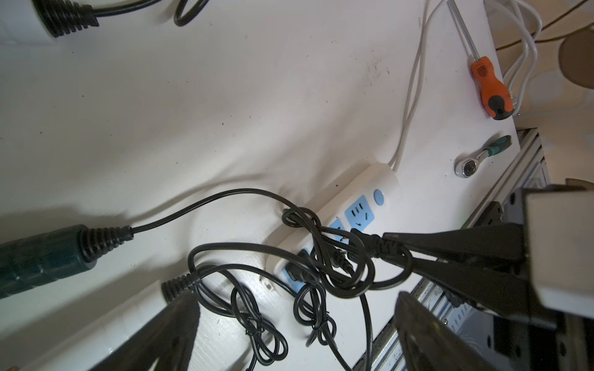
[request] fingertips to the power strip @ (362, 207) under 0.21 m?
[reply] Yes.
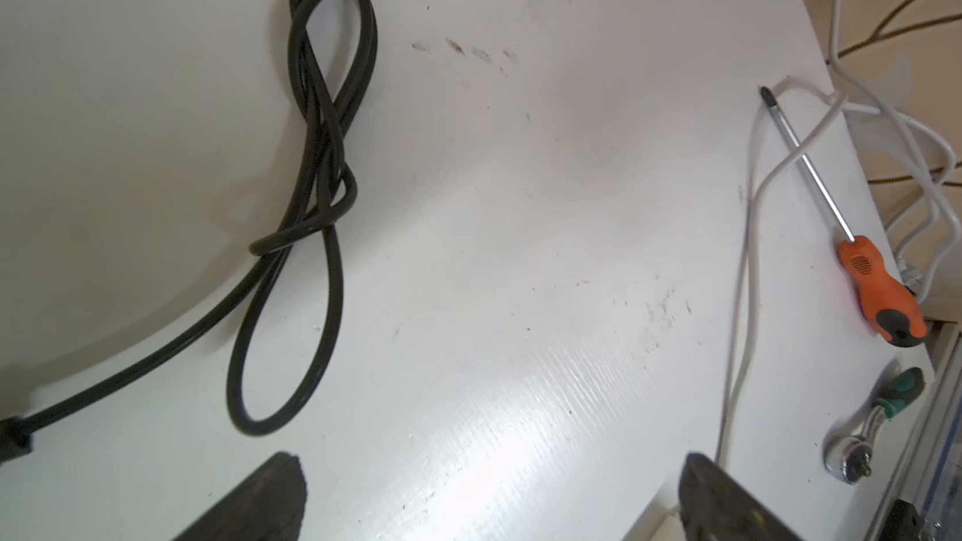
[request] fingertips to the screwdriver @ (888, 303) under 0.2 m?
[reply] No.
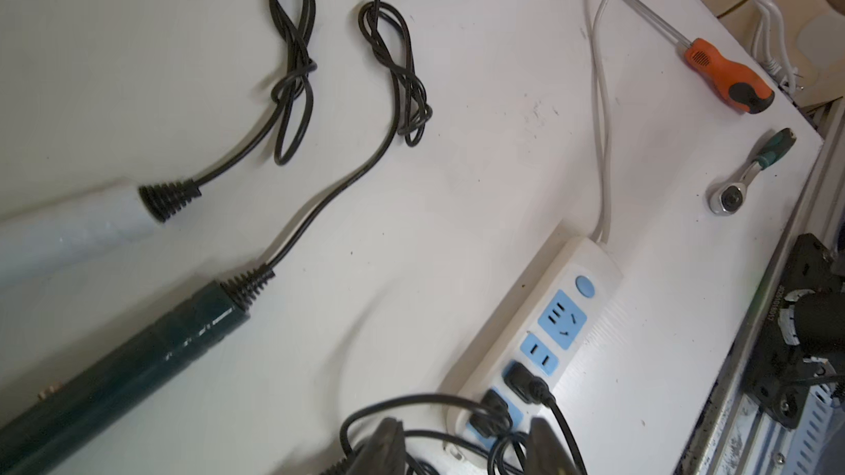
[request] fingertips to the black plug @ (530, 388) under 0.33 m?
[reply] Yes.
